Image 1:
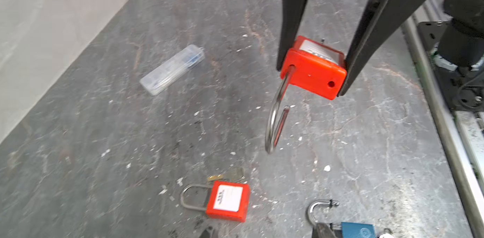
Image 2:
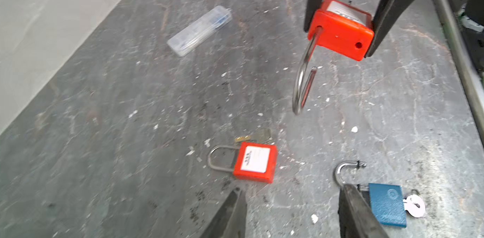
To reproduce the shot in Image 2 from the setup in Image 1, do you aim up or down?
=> down
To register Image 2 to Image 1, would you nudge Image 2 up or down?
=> down
